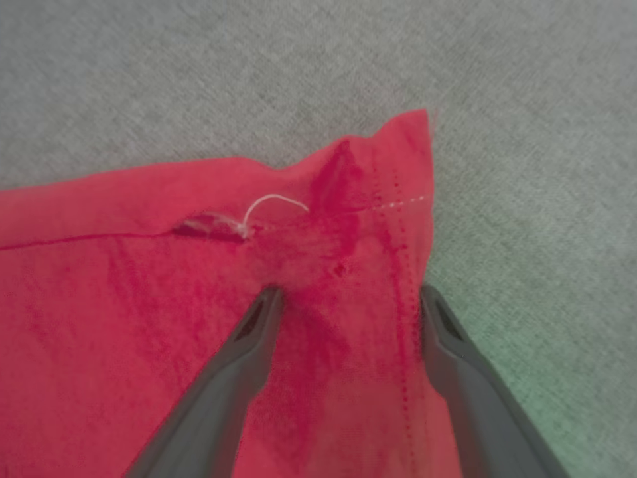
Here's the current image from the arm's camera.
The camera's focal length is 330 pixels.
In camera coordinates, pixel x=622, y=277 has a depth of 10 cm.
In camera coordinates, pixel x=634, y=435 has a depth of 10 cm.
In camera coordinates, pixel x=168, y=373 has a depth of 10 cm.
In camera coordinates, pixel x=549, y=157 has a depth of 10 cm.
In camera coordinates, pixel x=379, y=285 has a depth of 10 cm.
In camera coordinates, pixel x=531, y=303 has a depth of 10 cm.
